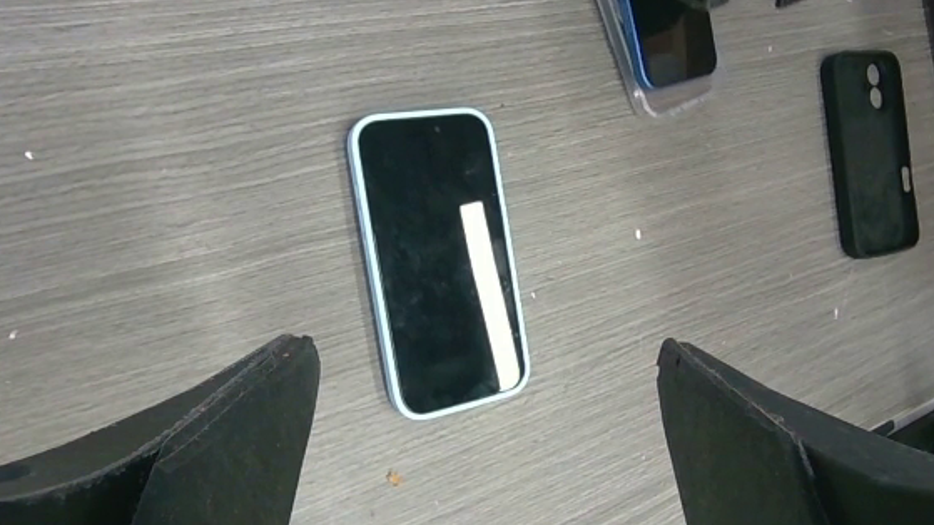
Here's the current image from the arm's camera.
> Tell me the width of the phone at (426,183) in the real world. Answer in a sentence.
That'd be about 7.6 cm.
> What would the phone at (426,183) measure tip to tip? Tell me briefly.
15.0 cm.
